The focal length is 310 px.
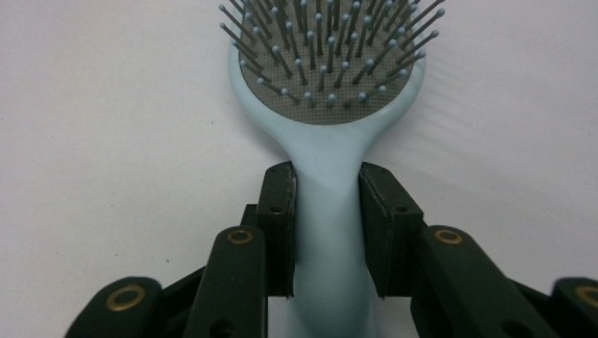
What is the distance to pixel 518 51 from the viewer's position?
0.424 ft

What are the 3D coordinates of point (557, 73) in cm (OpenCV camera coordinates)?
(10.7, -3.9, 12.6)

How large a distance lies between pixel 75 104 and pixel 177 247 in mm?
76

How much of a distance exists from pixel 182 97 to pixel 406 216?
102mm

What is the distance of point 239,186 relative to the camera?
0.117 metres

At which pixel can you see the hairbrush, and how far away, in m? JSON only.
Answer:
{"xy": [327, 69], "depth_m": 0.091}

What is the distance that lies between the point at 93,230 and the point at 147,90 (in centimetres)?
5.9

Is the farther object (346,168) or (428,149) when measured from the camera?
(428,149)

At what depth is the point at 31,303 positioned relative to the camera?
107 millimetres

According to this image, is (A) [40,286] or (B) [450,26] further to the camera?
(B) [450,26]

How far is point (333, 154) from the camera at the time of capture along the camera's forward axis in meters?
0.089

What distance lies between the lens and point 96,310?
0.051 metres

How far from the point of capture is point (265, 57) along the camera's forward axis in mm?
95

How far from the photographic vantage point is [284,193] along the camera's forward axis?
0.078m

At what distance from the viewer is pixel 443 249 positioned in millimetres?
62

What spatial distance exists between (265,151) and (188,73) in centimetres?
4.9

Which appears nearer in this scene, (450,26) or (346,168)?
(346,168)

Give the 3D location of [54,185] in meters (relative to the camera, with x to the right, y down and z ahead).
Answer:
(-0.095, 0.006, 0.118)
